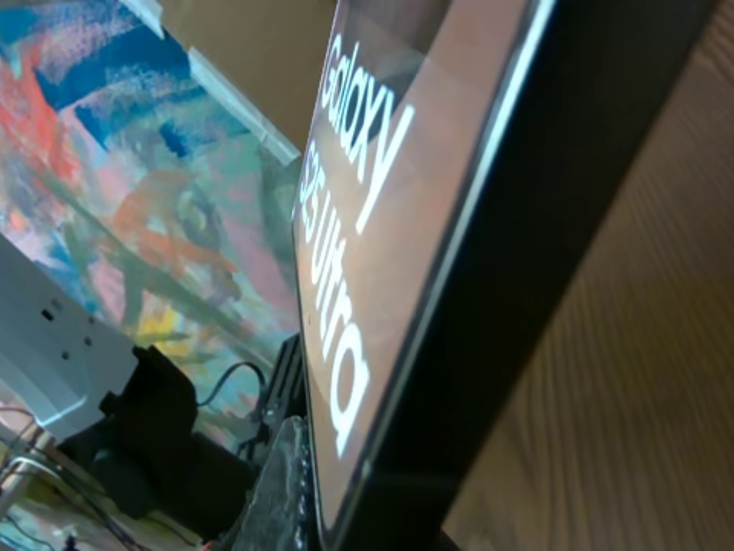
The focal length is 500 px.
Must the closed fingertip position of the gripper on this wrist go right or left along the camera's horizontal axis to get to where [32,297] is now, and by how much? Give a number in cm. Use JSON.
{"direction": "left", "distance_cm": 19.5}

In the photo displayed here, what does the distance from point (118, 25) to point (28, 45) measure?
0.613ft

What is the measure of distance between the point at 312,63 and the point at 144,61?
0.941ft

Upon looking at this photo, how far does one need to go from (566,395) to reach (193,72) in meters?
0.73

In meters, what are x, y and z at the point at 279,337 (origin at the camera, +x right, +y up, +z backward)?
(-0.201, -0.140, -1.112)

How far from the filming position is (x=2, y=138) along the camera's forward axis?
2.928ft

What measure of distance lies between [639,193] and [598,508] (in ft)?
0.71

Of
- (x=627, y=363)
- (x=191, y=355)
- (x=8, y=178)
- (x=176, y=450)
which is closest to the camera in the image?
(x=627, y=363)

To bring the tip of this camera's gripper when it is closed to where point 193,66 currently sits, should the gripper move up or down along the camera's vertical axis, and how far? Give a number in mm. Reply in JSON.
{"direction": "up", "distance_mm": 366}

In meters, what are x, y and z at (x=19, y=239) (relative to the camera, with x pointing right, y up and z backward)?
(-0.793, 0.082, -1.046)

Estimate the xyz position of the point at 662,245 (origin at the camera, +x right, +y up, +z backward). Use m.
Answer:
(0.173, 0.018, -0.310)

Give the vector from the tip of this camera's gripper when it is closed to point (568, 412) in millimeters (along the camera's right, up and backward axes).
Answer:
(117, -39, -183)

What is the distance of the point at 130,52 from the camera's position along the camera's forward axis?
0.76 meters

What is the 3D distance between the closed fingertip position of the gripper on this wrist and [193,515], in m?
0.31

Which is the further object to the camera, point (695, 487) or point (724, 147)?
point (724, 147)

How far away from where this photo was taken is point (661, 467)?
0.748ft

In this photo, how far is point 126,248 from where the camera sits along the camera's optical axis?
1.02 metres

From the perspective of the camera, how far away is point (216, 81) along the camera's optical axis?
76.5 cm

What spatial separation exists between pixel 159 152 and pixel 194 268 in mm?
264

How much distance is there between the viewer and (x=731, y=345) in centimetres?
24.4

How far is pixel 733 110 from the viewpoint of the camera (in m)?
0.35

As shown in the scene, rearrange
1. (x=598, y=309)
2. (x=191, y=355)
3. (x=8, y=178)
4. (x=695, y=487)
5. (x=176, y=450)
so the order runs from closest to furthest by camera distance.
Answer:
(x=695, y=487) < (x=598, y=309) < (x=176, y=450) < (x=8, y=178) < (x=191, y=355)

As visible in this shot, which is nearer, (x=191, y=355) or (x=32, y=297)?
(x=32, y=297)

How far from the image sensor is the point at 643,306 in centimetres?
29.0

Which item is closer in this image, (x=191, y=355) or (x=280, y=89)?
(x=280, y=89)

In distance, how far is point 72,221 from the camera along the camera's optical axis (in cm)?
99.5

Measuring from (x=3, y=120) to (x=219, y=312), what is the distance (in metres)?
0.57
